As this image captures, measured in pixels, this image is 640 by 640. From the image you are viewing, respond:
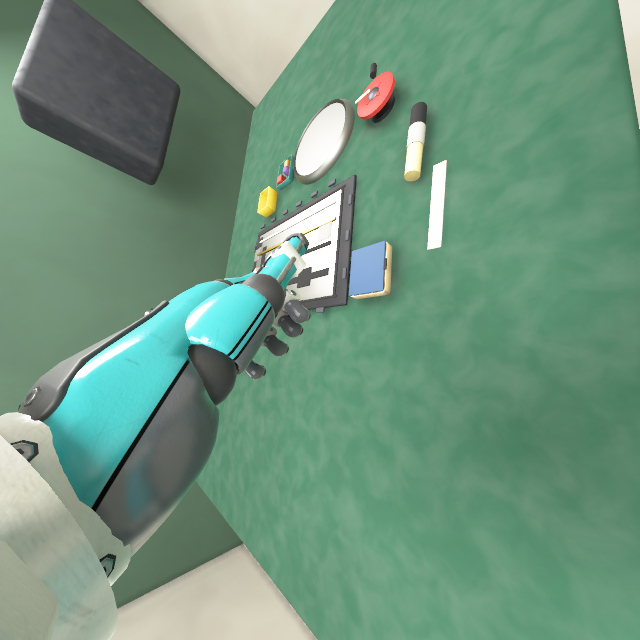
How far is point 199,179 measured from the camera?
67.05 inches

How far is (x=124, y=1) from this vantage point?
1.443m

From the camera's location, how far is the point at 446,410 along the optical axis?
33.5cm

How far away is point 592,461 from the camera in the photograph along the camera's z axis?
0.236 m

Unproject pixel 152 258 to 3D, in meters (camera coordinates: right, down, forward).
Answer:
(-1.062, -0.390, 1.474)

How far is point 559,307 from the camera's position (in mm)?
273

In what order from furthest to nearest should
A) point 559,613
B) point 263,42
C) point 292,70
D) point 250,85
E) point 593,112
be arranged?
point 250,85 → point 263,42 → point 292,70 → point 593,112 → point 559,613

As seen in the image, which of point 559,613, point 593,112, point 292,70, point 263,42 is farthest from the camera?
point 263,42

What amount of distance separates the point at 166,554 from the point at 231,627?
1.817 ft

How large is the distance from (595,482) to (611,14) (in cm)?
55.1

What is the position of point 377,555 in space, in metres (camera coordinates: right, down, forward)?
(0.090, 0.369, 0.364)

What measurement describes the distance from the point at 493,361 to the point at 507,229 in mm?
184

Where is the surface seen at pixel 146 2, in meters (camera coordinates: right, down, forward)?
(-1.119, -2.048, 1.500)

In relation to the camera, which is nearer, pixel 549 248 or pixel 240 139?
pixel 549 248

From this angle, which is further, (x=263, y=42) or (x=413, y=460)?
(x=263, y=42)

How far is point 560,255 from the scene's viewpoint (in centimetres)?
28.0

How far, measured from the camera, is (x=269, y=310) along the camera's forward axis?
0.069m

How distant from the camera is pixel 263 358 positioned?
0.694 m

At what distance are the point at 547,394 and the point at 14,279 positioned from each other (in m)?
1.899

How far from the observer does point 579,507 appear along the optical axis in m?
0.236

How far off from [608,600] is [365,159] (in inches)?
28.90

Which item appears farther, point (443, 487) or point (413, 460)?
point (413, 460)

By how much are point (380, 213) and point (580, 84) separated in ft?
0.951
